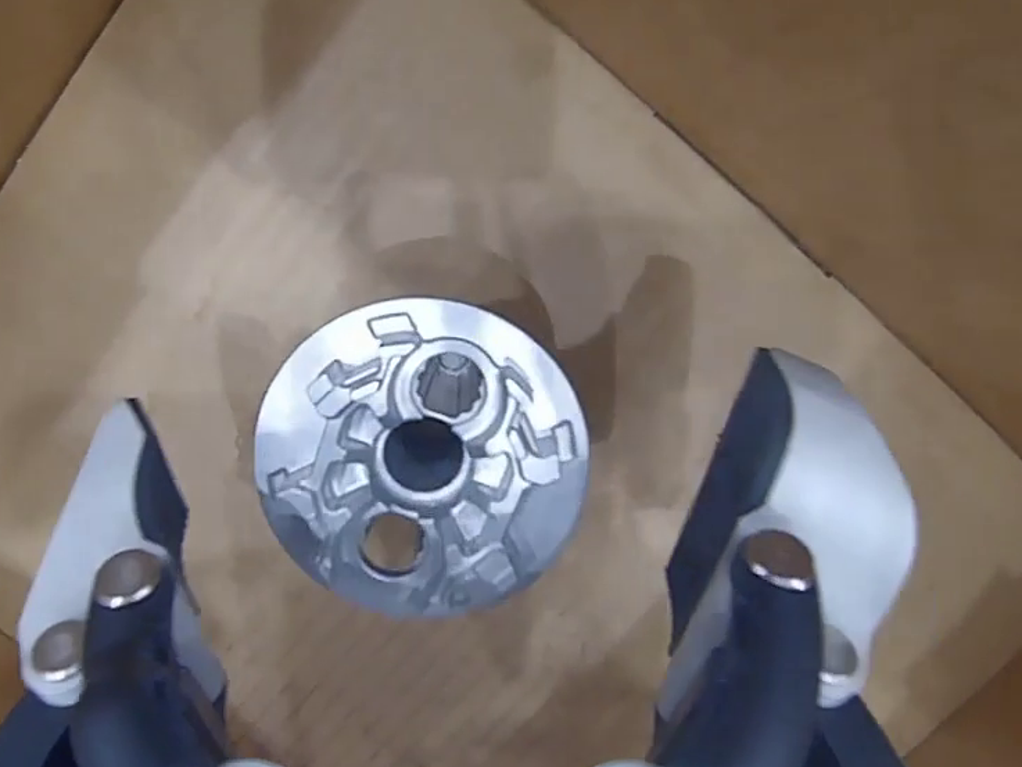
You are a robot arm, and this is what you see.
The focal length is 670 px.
How wide is the metal disc @ column 423, row 473 where the fingers would close on it? Round it. -> Around 6cm
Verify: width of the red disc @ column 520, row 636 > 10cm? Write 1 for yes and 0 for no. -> No red disc in view
